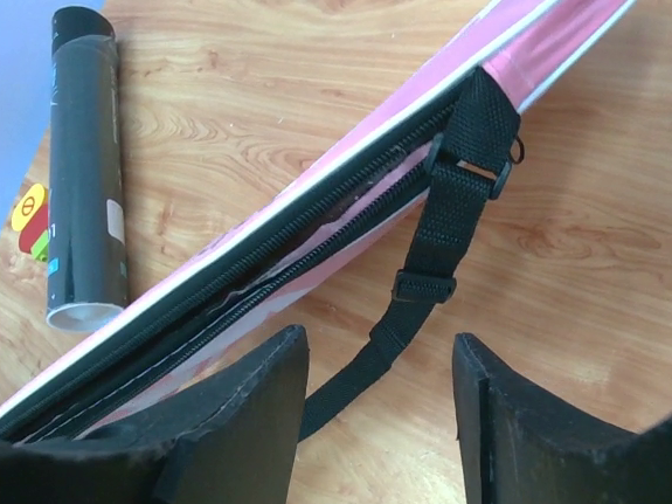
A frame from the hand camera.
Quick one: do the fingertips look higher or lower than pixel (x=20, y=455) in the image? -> Higher.
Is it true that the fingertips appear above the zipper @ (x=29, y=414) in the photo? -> Yes.
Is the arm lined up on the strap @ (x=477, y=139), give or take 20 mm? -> No.
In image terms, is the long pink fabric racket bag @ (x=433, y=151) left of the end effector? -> No.
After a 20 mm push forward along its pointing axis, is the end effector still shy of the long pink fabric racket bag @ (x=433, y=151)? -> Yes.
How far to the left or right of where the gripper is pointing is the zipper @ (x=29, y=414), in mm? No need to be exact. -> Left 147 mm.
